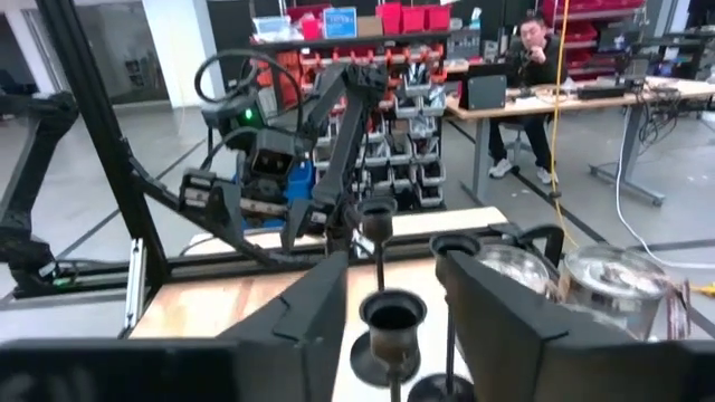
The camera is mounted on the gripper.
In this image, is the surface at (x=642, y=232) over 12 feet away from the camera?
no

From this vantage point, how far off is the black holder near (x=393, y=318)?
0.6 feet

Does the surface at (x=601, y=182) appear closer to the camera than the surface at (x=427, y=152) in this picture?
no

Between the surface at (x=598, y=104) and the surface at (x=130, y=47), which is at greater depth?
the surface at (x=130, y=47)

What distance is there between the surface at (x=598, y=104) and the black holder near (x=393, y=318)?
8.7 feet

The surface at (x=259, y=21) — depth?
8.6 feet

